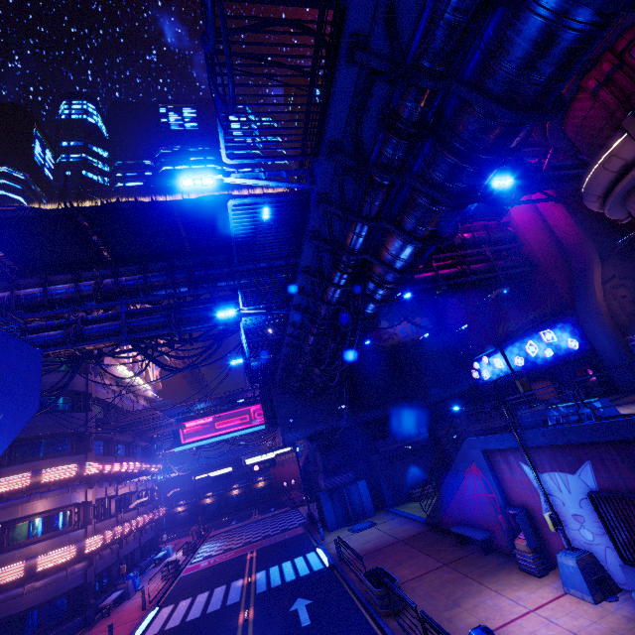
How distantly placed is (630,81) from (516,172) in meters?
5.41

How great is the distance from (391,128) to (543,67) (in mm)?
2520

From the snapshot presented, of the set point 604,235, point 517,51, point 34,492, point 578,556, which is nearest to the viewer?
point 517,51

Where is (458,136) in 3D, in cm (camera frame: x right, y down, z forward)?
(276, -354, 620)

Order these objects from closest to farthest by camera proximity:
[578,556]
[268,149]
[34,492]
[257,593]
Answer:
[268,149] → [578,556] → [257,593] → [34,492]

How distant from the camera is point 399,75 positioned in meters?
5.45

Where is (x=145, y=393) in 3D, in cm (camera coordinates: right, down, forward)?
(-1948, 859, 3594)

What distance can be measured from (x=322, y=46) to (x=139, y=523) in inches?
1423

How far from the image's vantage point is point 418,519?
2112 cm

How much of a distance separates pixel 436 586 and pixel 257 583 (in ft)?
38.5

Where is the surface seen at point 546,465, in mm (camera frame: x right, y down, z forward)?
(8058, 5227, 11188)

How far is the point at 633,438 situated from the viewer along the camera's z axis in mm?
8211

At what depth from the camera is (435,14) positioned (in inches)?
191

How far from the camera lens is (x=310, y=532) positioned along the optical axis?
1048 inches

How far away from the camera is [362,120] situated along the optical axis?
683 centimetres

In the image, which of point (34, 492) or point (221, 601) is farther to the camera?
point (34, 492)

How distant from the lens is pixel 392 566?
1551 cm

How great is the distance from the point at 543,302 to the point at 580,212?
7274 mm

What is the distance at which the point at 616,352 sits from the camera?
62.4ft

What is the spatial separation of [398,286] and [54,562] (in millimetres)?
25214

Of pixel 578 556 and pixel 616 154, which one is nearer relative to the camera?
pixel 578 556

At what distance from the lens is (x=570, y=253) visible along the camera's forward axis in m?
23.2

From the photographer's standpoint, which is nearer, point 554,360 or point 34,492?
point 34,492
